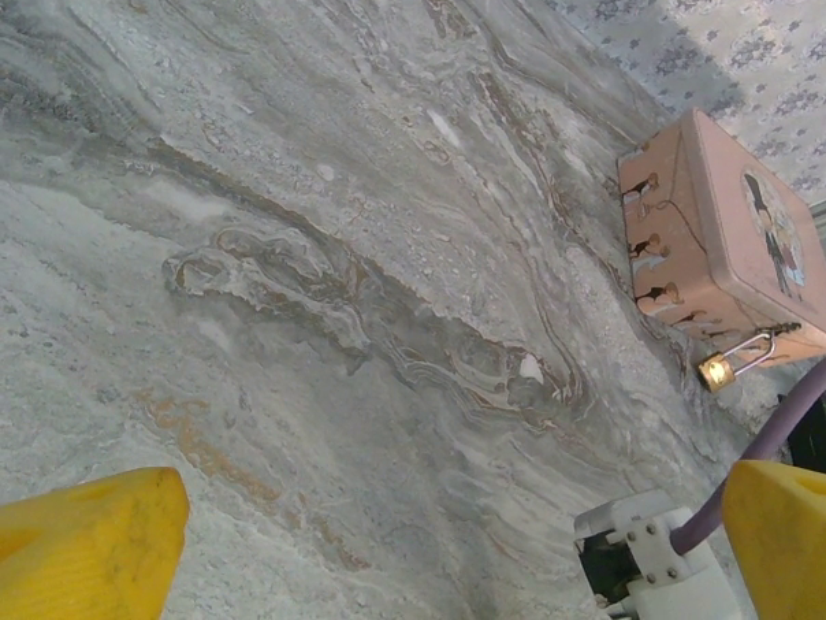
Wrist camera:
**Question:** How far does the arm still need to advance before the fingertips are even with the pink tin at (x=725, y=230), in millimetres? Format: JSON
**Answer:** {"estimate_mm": 334}

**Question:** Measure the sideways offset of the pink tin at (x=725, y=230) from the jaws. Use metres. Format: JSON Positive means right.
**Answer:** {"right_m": 0.217}

